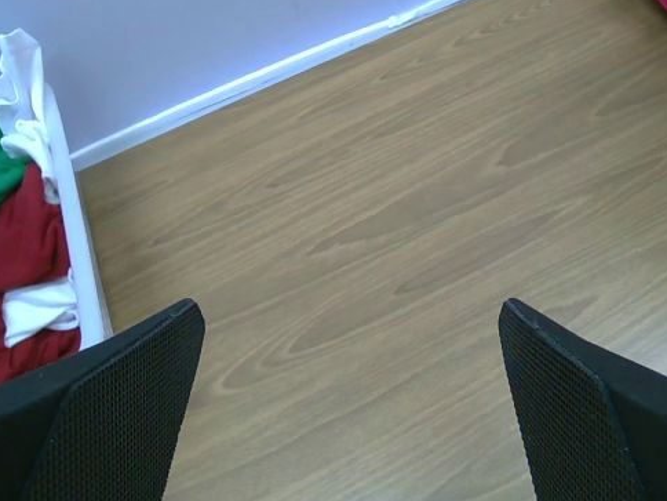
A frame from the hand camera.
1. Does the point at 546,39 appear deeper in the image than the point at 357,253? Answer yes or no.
yes
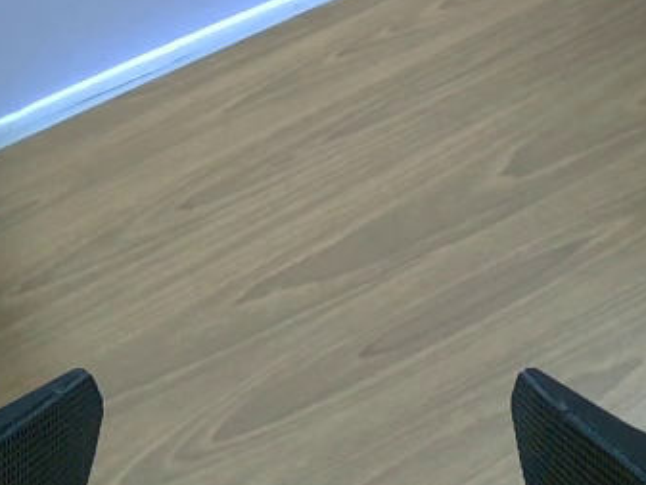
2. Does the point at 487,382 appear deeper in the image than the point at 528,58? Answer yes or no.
no
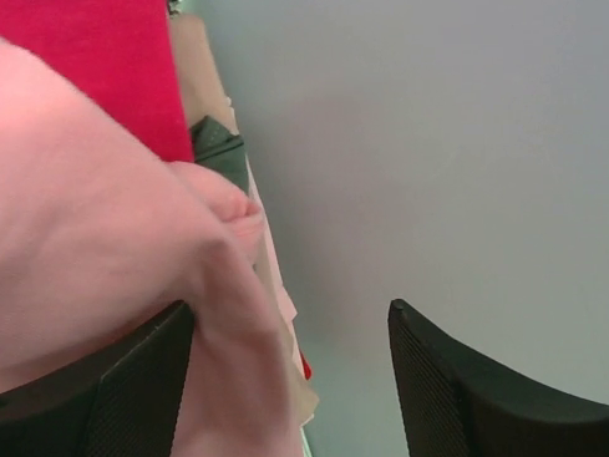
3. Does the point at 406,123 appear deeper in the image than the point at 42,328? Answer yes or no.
yes
